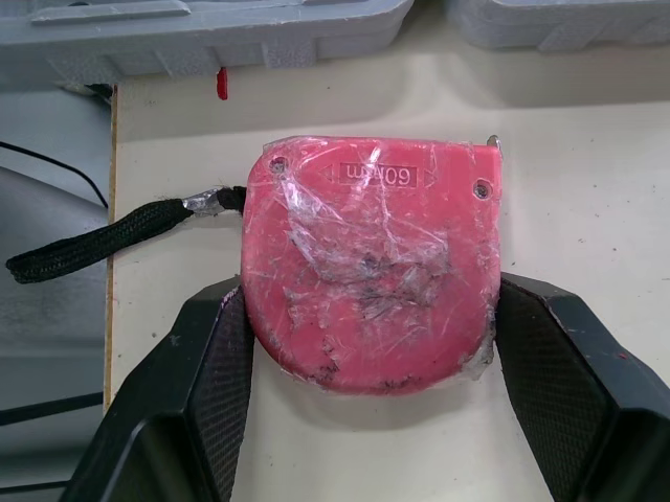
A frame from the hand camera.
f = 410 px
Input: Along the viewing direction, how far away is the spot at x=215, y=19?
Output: 89 mm.
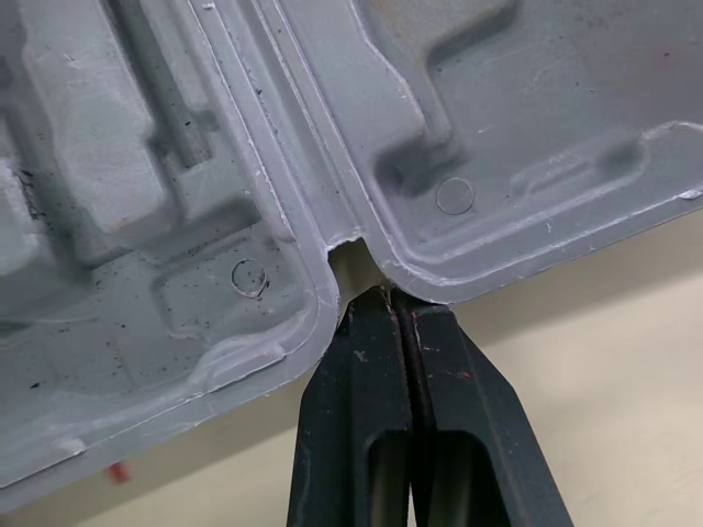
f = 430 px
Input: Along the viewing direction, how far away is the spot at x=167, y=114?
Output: 92 mm.
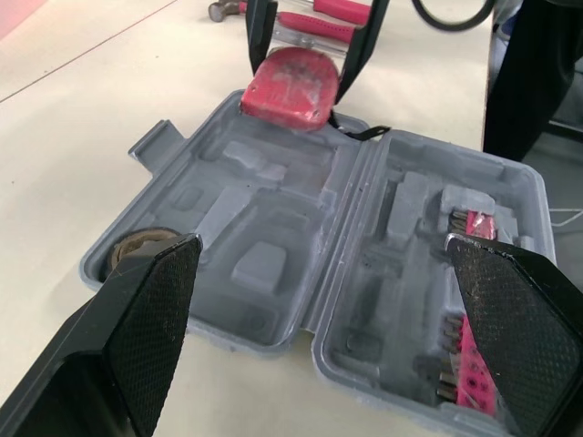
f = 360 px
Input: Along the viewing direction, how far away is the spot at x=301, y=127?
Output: 236 mm.
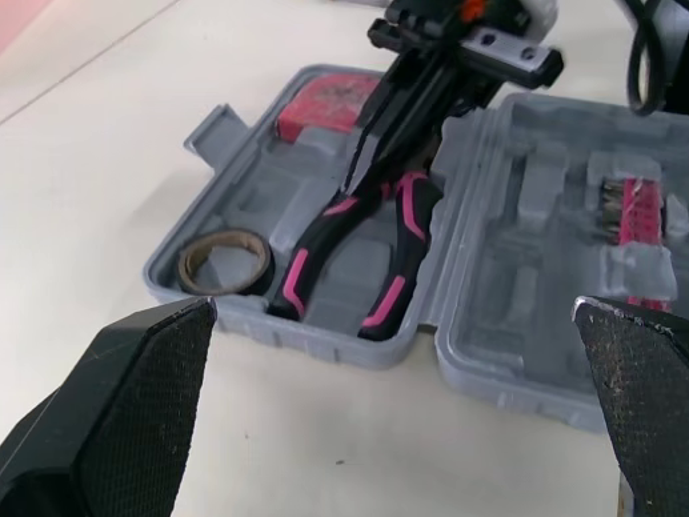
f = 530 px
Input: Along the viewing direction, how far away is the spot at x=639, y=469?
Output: 78 mm.
